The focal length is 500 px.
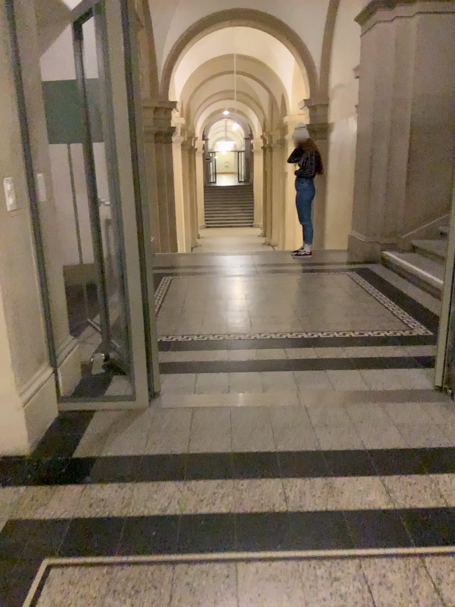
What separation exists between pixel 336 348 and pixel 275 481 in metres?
1.62

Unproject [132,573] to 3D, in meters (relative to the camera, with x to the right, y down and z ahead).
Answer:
(-0.30, 0.88, 1.59)

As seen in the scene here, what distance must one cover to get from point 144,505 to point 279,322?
2362mm

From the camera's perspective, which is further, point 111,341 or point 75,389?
point 111,341

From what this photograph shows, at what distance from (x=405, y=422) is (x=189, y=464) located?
3.60 ft

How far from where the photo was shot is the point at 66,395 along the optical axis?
2783 mm

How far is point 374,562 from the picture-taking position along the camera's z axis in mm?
1619

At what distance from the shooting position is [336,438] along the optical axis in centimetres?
235

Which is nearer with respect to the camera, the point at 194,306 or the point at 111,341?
the point at 111,341

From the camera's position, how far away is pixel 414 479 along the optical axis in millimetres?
2020

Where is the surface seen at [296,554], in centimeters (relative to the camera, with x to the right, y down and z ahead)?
(23, 85, 166)

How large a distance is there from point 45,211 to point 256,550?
1.84 metres

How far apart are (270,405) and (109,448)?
876 millimetres

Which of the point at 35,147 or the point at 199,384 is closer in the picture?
the point at 35,147

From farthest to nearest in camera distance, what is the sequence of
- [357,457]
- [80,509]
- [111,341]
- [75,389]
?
[111,341]
[75,389]
[357,457]
[80,509]

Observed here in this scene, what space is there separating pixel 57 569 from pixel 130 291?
1.34 m

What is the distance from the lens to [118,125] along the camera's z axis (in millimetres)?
2340

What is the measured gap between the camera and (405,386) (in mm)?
2895

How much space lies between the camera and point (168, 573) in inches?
62.5

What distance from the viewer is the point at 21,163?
7.35 ft

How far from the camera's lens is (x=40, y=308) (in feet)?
8.14

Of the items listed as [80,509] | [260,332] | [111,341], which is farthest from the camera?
[260,332]

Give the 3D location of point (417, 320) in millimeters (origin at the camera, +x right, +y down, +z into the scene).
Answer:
(1546, 189, 4062)
